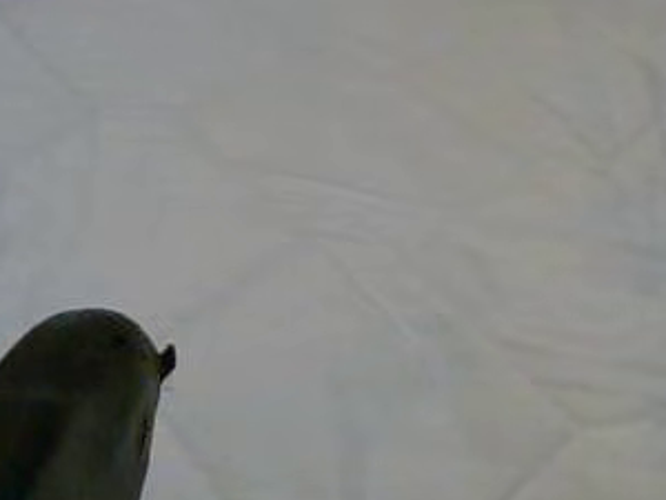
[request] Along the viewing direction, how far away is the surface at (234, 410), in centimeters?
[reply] Roughly 29.1 centimeters
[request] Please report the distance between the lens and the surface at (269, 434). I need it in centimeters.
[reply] Roughly 28.8 centimeters
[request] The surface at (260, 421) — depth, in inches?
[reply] Roughly 11.4 inches
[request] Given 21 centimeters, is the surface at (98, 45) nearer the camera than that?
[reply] Nope
